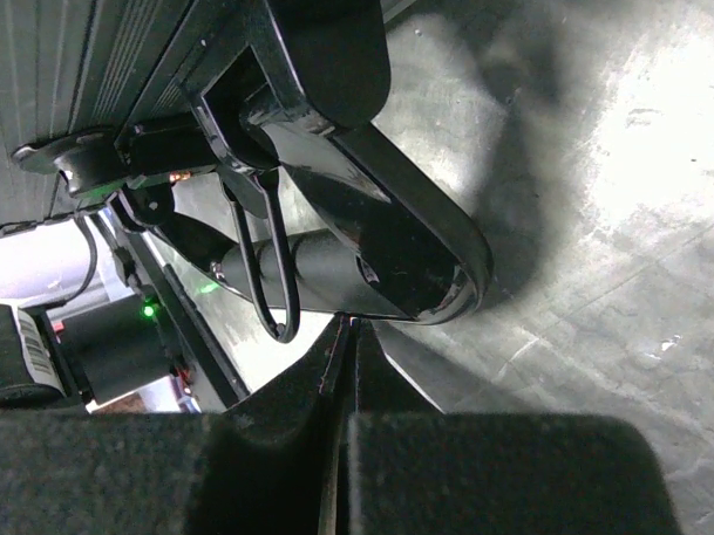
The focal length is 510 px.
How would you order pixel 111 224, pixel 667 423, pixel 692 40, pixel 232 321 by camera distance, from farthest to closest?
pixel 111 224
pixel 232 321
pixel 667 423
pixel 692 40

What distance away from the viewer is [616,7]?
2.71 inches

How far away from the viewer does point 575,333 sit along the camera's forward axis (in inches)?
3.68

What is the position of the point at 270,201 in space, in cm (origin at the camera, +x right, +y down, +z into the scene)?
(-1.9, -1.5, 11.4)

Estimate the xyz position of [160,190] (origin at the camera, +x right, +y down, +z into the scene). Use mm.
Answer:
(-63, -25, 164)

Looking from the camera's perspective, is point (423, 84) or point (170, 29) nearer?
point (170, 29)

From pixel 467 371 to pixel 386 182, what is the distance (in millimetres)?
65

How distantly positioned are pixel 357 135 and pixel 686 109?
4.5 cm

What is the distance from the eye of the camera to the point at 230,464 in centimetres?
3.8

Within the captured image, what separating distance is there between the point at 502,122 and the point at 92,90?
68 mm

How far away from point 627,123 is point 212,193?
0.18 metres

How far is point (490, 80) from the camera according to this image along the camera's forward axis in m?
0.09

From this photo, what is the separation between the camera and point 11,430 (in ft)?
0.11

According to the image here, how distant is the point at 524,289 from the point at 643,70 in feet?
0.15

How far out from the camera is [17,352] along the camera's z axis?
288 mm

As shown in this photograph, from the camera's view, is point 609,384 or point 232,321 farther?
point 232,321

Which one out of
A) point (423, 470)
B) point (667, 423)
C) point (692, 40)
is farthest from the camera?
point (667, 423)

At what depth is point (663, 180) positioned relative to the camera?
7.2 centimetres

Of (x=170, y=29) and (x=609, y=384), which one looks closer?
(x=170, y=29)

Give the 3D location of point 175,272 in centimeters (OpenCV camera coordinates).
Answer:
(-12.0, 0.3, 33.9)

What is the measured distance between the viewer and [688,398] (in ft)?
0.26

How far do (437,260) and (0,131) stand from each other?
0.261 ft

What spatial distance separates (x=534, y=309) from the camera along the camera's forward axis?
100 mm
